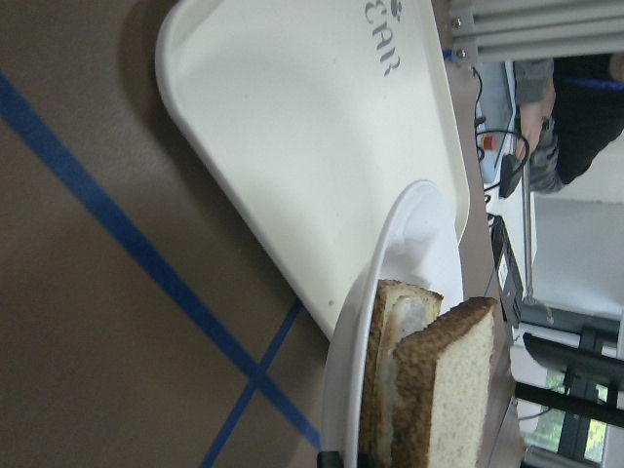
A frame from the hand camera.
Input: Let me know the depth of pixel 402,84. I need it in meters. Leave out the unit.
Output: 0.378
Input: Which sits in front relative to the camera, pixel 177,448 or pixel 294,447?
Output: pixel 177,448
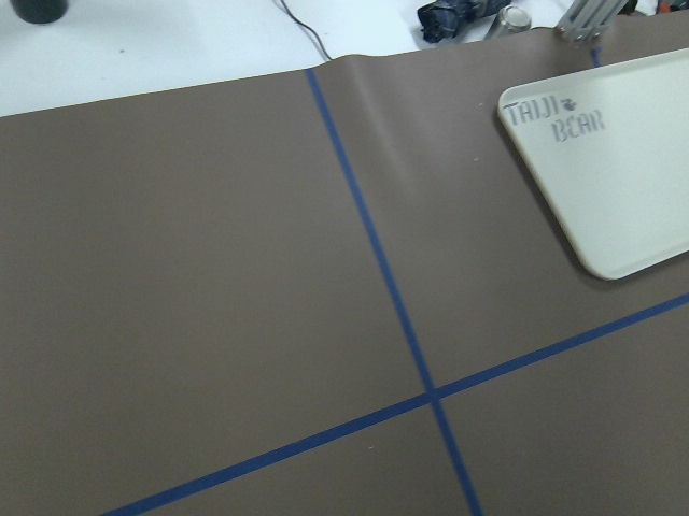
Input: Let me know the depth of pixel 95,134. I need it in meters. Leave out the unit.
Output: 0.490
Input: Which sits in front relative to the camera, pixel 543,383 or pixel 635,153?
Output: pixel 543,383
